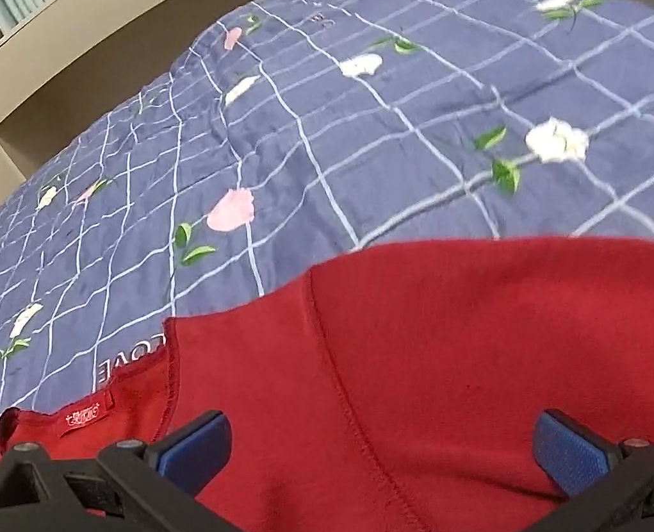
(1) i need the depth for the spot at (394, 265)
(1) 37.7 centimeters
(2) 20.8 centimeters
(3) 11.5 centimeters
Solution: 2
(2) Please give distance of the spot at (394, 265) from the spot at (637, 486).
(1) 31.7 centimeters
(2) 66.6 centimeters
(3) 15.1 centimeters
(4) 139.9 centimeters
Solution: 3
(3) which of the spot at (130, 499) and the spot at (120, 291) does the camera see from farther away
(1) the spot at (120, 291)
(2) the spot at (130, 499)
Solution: 1
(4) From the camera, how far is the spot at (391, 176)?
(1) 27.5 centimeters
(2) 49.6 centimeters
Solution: 1
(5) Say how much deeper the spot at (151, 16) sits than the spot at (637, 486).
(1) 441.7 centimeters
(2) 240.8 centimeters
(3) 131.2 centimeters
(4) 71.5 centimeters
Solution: 3
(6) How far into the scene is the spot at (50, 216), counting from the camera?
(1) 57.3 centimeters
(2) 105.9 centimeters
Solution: 1
